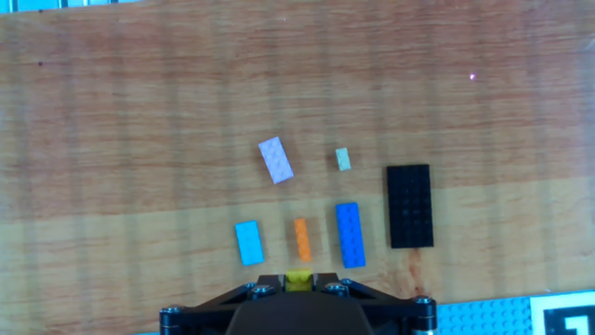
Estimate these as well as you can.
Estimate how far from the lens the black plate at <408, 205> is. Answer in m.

0.322

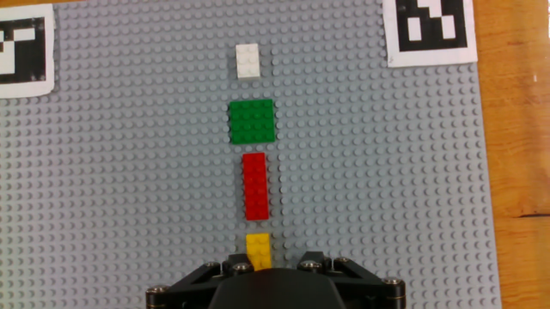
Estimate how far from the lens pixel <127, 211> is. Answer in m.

0.284

